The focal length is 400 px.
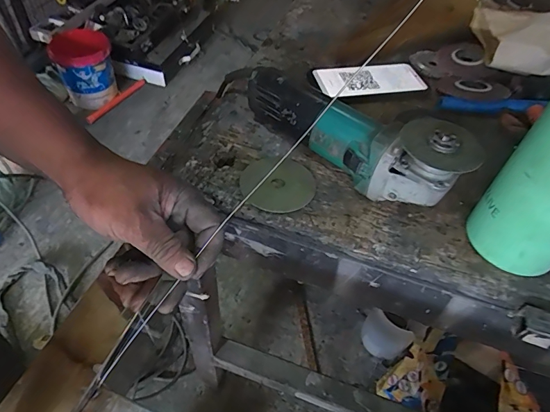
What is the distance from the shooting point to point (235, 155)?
469mm

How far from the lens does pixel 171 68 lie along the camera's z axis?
65.95 inches

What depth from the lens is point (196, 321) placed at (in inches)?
26.61

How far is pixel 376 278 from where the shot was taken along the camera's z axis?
414 mm

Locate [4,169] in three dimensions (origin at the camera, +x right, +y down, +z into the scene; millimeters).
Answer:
(-810, -109, 1203)

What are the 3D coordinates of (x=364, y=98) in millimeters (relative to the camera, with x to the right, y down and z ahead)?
(121, -146, 543)

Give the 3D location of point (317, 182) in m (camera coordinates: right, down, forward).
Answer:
(0.048, -0.027, 0.448)

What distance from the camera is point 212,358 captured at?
0.811m

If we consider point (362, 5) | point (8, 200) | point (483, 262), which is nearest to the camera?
point (483, 262)

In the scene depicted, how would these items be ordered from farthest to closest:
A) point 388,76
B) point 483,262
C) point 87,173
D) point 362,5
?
point 362,5
point 388,76
point 483,262
point 87,173

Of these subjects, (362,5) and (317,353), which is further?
(317,353)

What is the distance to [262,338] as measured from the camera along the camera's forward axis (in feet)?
3.475

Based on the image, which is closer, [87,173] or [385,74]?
[87,173]

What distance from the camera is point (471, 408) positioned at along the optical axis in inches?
35.74

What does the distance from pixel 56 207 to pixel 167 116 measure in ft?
1.838

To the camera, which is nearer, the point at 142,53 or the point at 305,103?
the point at 305,103

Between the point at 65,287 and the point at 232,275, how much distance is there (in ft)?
1.494

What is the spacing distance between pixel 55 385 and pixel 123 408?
0.821 ft

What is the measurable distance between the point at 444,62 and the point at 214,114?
35.4 cm

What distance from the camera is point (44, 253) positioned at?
116.1 cm

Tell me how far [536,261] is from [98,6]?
67.34 inches

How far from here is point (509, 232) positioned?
0.366m

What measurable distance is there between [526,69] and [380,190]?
1.095ft
